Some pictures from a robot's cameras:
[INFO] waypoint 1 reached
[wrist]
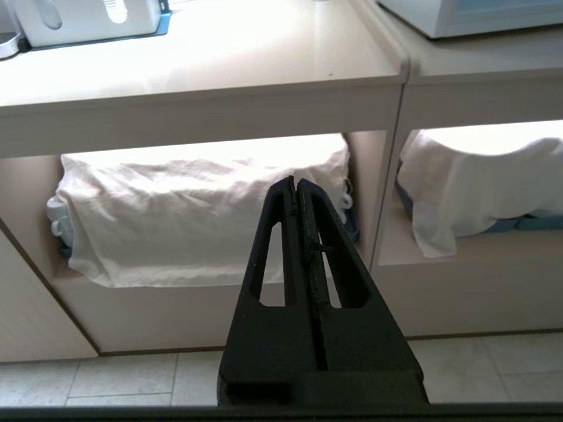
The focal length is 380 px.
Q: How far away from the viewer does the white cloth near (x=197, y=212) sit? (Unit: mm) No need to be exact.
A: That's 915 mm.
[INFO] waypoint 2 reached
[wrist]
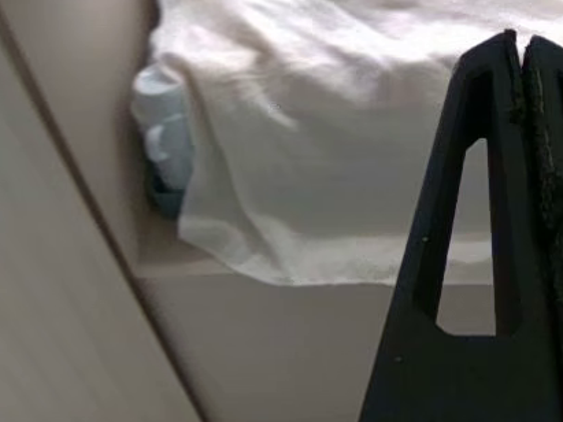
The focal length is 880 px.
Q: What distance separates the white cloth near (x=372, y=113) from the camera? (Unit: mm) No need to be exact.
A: Depth: 921 mm.
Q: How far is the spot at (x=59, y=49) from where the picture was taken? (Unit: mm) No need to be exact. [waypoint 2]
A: Maybe 847 mm.
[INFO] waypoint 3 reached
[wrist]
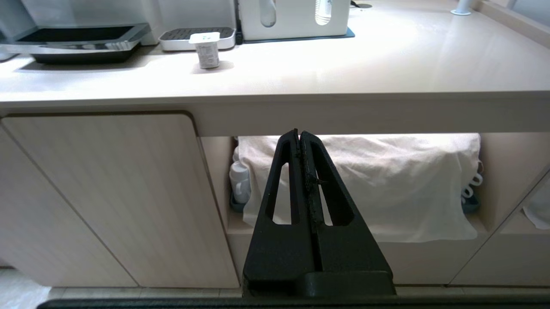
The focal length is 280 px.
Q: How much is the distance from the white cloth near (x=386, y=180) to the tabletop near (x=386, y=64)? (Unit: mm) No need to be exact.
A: The distance is about 352 mm.
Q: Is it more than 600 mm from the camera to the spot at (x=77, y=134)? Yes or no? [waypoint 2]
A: Yes.
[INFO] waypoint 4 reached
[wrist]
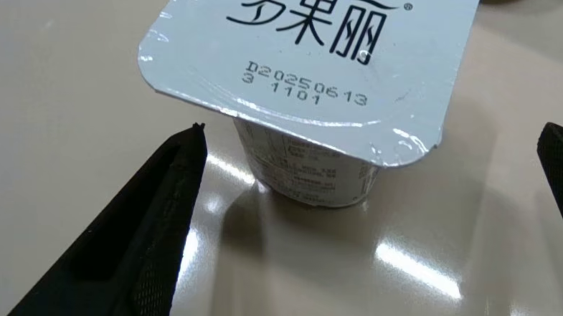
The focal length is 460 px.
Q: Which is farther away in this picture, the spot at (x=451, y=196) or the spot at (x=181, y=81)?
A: The spot at (x=451, y=196) lies farther out.
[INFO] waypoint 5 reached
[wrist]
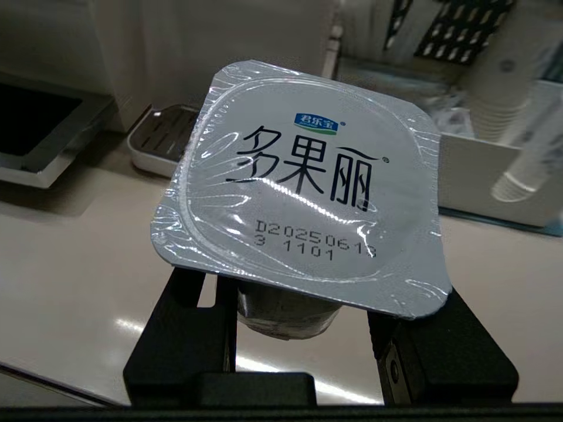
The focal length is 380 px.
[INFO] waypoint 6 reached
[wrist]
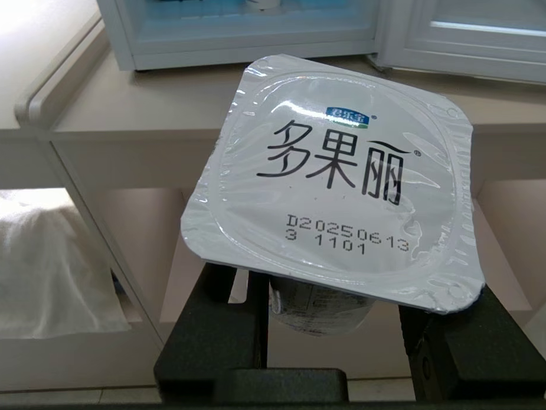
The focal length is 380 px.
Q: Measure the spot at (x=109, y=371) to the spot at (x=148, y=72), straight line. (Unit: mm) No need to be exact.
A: It comes to 803 mm.
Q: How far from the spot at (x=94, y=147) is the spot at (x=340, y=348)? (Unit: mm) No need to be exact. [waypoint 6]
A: The distance is about 718 mm.
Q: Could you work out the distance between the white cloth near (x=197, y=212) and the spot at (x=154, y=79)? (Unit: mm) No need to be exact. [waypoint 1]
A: I'd say 355 mm.
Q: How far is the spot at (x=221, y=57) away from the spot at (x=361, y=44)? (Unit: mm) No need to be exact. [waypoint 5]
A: approx 141 mm
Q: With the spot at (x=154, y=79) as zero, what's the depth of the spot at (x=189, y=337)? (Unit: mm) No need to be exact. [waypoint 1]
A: My estimate is 495 mm.
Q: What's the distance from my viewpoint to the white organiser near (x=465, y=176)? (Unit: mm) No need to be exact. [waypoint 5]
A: Depth: 398 mm.
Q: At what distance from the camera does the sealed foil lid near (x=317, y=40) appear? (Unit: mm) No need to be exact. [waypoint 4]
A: The sealed foil lid near (x=317, y=40) sits about 102 mm away.
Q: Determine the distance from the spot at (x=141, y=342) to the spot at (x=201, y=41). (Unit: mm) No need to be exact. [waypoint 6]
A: They're about 679 mm apart.
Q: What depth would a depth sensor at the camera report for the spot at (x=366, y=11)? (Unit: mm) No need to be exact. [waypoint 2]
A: The depth is 929 mm.
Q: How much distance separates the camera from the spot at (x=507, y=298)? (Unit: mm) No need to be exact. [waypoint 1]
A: 1075 mm.
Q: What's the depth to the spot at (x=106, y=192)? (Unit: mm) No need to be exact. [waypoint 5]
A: Estimated at 409 mm.
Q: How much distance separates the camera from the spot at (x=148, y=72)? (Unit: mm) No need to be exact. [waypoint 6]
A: Somewhere near 551 mm.
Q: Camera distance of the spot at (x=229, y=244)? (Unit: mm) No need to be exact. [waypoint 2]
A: About 995 mm.
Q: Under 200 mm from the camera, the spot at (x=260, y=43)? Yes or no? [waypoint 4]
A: Yes.
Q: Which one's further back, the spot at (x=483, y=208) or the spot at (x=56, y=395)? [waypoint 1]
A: The spot at (x=56, y=395) is deeper.
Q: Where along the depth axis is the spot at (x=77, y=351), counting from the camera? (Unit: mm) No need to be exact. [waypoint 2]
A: Its depth is about 1103 mm.
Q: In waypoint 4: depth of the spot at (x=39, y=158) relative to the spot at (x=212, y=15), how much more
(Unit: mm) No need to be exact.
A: Something like 62 mm.
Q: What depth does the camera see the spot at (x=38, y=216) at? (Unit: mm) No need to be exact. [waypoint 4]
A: It's roughly 159 mm from the lens.
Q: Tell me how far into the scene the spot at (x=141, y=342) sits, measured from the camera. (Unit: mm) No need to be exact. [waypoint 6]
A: Roughly 886 mm.
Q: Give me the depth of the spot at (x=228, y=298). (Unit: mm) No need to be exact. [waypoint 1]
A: Approximately 1006 mm.
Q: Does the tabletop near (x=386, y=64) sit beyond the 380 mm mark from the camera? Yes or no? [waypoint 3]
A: Yes.
